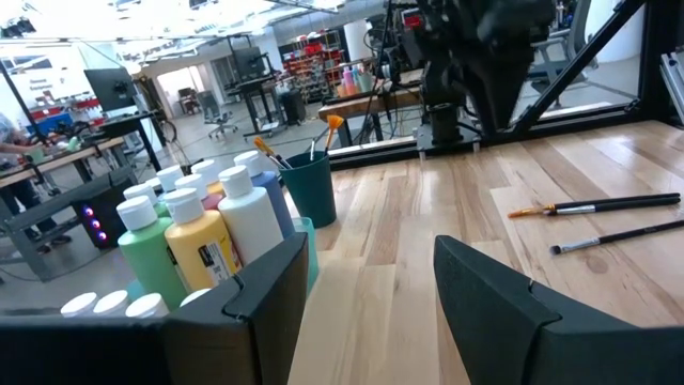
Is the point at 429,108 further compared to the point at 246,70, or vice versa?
the point at 246,70

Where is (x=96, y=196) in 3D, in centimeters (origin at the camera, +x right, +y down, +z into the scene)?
(-210.7, 0.7, 291.5)

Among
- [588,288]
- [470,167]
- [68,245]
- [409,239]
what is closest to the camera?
[588,288]

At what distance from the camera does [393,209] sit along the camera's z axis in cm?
48.1

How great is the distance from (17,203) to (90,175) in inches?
20.17

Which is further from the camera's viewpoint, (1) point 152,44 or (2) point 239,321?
(1) point 152,44

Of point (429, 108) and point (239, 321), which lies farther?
point (429, 108)

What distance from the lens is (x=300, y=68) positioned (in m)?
4.405

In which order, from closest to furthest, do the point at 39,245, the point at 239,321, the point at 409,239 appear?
1. the point at 239,321
2. the point at 409,239
3. the point at 39,245

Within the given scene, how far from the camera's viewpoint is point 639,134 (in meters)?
0.501

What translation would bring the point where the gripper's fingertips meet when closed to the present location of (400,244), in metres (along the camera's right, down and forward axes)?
(0.054, 0.037, 0.291)

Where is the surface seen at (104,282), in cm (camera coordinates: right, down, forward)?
(-154.6, 56.3, 220.5)

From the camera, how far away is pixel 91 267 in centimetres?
244.9

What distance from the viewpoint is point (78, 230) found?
329.5cm

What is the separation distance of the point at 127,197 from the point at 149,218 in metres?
0.037

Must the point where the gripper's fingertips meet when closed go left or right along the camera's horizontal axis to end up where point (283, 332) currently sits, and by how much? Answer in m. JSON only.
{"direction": "left", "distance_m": 0.024}

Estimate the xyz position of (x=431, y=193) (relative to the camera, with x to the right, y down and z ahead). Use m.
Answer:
(0.124, -0.003, 0.494)

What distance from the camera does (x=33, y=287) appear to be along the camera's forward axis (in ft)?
7.894

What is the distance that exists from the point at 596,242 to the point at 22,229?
3.510 m

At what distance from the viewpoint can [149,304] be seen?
22.7 centimetres

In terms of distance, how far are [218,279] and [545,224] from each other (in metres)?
0.331

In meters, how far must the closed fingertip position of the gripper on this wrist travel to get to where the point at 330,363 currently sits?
0.203

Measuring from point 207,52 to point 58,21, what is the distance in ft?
4.695

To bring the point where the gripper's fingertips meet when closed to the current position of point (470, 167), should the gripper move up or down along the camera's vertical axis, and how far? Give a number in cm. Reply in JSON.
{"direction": "up", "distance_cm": 6.3}

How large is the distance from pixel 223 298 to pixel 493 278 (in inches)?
2.21

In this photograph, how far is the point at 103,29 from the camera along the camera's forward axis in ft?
12.103

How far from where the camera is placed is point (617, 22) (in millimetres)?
586
